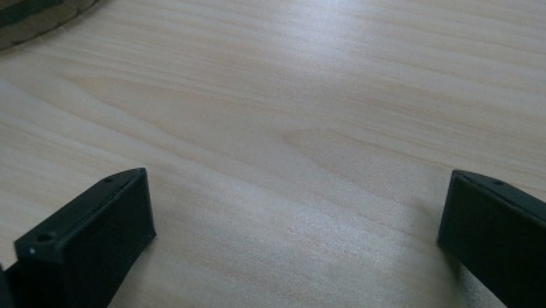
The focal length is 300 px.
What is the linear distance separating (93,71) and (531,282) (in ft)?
0.538

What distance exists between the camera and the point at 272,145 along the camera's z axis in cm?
11.6

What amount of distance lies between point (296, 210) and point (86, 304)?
0.066 metres

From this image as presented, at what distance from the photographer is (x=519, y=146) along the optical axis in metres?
0.117

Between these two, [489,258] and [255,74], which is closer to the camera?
[489,258]

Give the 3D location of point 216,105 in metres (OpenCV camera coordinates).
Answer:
(-0.024, -0.020, 0.124)

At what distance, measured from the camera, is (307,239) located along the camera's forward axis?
0.100 meters

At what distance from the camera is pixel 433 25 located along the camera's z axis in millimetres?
147

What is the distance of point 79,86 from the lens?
5.00 inches

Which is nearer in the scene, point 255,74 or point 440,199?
point 440,199

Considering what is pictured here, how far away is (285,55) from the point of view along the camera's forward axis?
0.137m

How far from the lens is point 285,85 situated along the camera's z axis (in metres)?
0.129

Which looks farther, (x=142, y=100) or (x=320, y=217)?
(x=142, y=100)

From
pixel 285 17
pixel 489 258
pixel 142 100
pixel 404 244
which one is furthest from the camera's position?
pixel 285 17

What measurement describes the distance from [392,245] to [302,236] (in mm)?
30

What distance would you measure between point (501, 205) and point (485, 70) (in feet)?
0.311

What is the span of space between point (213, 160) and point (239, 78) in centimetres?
4.1

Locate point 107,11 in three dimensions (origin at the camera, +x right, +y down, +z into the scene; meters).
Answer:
(-0.084, -0.072, 0.149)

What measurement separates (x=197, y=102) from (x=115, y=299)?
77 millimetres

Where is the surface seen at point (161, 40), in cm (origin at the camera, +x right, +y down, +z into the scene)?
(-5.3, -5.4, 14.0)

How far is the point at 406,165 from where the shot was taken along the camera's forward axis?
0.113 meters

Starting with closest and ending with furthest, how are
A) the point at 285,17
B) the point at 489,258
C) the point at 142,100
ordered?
the point at 489,258, the point at 142,100, the point at 285,17

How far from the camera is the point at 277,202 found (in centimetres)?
10.5
